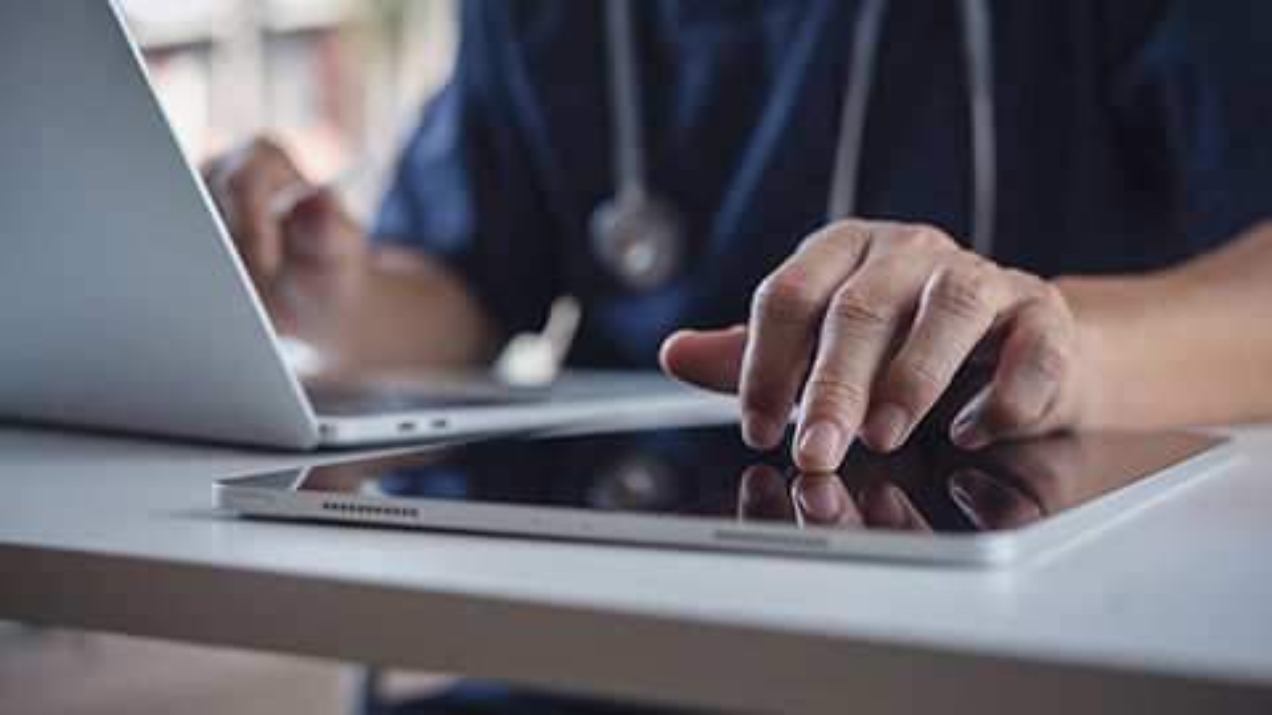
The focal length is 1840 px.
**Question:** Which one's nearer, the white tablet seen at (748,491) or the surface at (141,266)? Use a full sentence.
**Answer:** In this photo, of the white tablet seen at (748,491) and the surface at (141,266), the one closer to the camera is the white tablet seen at (748,491).

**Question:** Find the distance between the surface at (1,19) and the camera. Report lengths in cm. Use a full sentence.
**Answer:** Seen from the camera, the surface at (1,19) lies at a depth of 50 cm.

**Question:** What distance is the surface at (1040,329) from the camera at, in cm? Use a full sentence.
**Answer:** In camera coordinates, the surface at (1040,329) has a depth of 48 cm.

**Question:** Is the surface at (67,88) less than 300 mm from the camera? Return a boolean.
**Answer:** false

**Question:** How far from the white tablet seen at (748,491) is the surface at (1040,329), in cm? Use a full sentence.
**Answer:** distance from the surface at (1040,329) to the white tablet seen at (748,491) is roughly 10 cm

